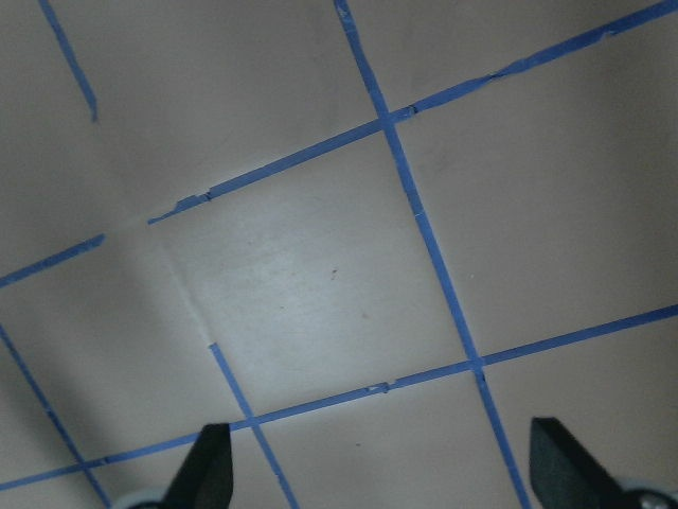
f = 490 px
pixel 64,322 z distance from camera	53.6 cm.
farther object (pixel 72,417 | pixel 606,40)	Pixel 72,417.
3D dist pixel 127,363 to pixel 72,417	11.6 cm.
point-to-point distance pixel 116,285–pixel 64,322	8.5 cm.
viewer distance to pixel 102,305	52.1 cm.
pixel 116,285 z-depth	51.0 cm.
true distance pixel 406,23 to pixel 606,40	15.2 cm.
